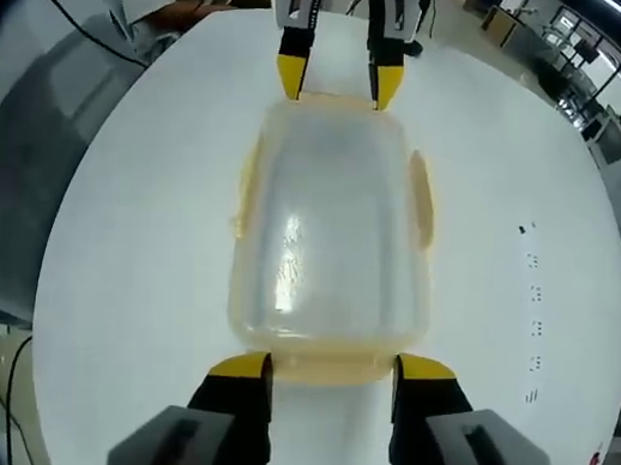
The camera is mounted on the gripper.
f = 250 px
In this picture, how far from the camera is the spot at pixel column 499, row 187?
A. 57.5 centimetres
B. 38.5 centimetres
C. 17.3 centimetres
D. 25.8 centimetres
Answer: D.
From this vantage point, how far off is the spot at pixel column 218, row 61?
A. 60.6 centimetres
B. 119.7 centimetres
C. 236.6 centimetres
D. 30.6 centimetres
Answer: D.
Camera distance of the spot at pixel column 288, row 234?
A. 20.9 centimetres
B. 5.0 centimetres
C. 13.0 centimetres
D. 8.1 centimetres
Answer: A.
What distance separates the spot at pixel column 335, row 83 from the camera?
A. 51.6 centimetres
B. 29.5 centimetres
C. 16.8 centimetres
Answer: B.
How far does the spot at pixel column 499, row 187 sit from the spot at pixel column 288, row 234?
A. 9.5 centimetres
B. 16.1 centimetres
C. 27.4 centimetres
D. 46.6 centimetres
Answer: C.
